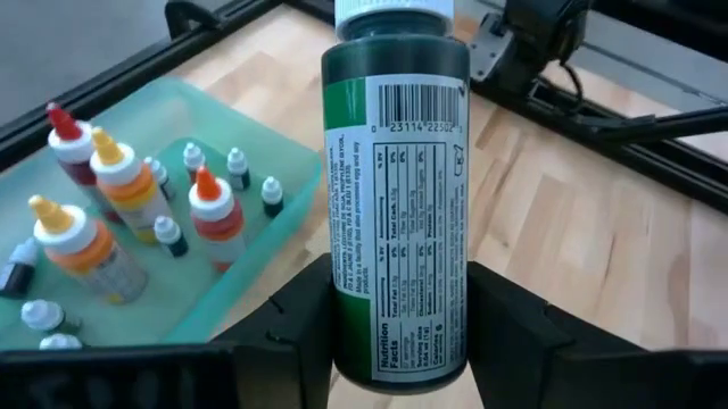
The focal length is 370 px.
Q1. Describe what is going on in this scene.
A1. A dark gripper is holding an upright bottle with a nutrition label and a barcode above a light wooden surface. To the left is a translucent teal tray holding several small bottles, some with red, orange or yellow tips. Black metal rails and other equipment run along the edges of the surface.

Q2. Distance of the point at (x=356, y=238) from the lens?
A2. 8.1cm.

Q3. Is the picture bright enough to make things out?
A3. Yes, the scene is well lit and the main objects are easy to see.

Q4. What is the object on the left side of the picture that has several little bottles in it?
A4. It is a translucent teal tray.

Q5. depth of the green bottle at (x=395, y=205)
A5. 7.7cm.

